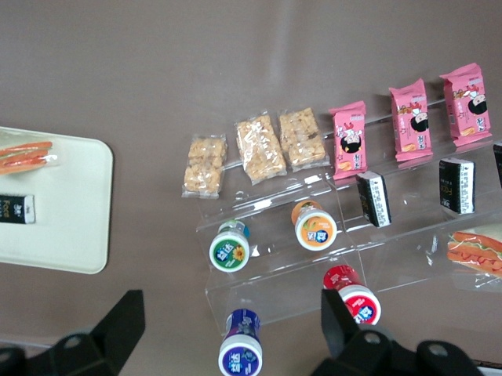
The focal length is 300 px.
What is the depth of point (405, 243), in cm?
56.8
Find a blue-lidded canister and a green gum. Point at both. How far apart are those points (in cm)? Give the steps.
Blue-lidded canister: at (241, 348), depth ≈ 37.2 cm
Green gum: at (229, 249), depth ≈ 41.6 cm
Gap across the image ≈ 11.7 cm
Depth gap = 41.6 - 37.2 = 4.4 cm
Total distance = sqrt(gap across the image^2 + depth gap^2) = sqrt(11.7^2 + 4.4^2) = 12.5 cm
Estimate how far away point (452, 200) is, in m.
0.441
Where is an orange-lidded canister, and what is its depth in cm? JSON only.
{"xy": [315, 225], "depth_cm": 41.3}
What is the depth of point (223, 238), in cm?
41.4
